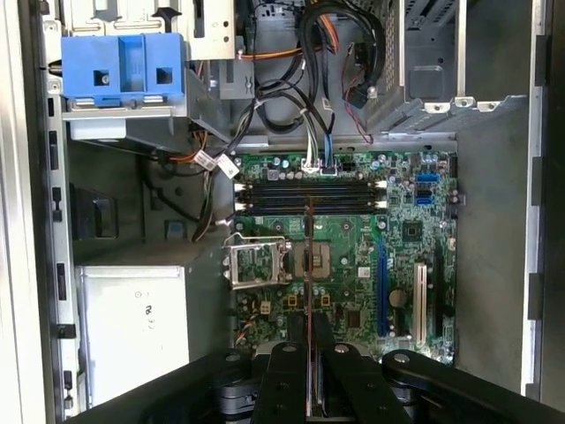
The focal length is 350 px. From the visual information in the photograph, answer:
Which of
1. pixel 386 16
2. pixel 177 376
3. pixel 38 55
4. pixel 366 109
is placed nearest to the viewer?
pixel 177 376

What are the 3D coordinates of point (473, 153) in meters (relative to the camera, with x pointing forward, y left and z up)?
(0.341, -0.187, 0.061)

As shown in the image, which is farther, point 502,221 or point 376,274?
point 376,274

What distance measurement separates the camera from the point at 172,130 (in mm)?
329

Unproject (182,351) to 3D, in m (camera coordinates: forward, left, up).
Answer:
(0.255, 0.074, -0.099)

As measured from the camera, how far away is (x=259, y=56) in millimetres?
320

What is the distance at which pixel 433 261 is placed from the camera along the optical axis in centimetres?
38.1

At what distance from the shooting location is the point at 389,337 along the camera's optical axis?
38.9cm

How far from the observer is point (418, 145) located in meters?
0.380

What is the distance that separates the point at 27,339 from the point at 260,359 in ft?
0.712

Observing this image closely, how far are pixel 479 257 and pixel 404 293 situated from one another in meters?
0.086

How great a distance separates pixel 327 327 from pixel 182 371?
0.062 metres

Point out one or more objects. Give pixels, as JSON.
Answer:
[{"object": "ram", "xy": [309, 266]}]

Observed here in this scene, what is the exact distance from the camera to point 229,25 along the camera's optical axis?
231mm

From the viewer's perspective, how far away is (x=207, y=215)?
37.9 centimetres

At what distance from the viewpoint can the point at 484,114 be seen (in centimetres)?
26.7

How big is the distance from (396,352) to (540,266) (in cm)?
17.4
